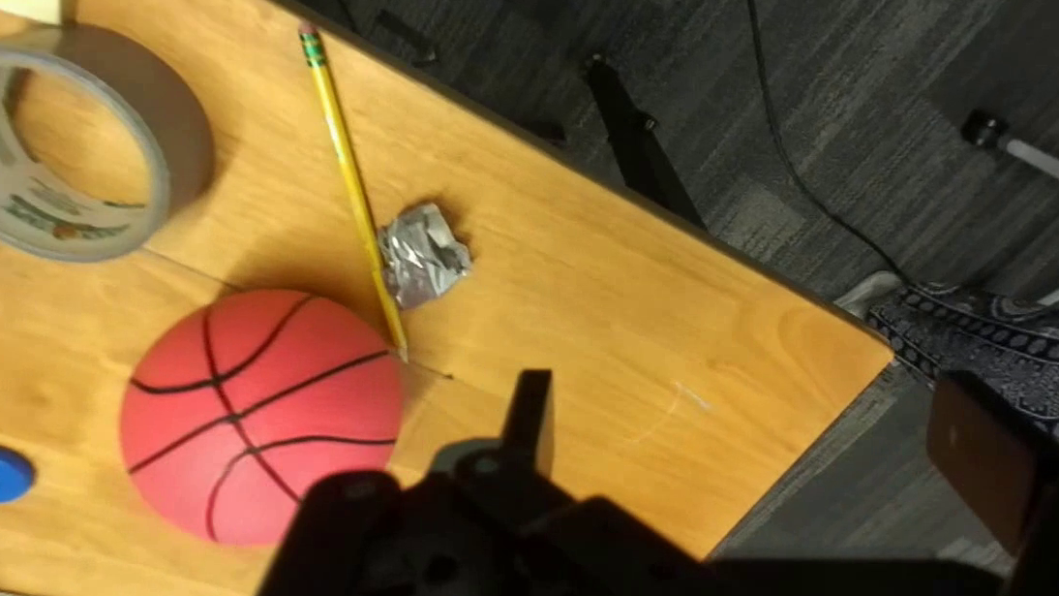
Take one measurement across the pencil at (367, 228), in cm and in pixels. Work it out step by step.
Real size ~ 17.7 cm
Endpoints: (306, 25), (408, 361)
Apparent size = sqrt((408 - 306)**2 + (361 - 25)**2) = 351 px
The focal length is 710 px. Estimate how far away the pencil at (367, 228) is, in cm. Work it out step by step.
Distance from the camera = focal length * real size / apparent size = 710 * 17.7 / 351 = 35.8 cm
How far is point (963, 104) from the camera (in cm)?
142.8
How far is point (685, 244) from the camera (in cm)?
37.7
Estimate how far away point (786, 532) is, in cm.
198.8
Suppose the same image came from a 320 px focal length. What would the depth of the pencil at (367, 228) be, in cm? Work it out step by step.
Distance from the camera = focal length * real size / apparent size = 320 * 17.7 / 351 = 16.1 cm
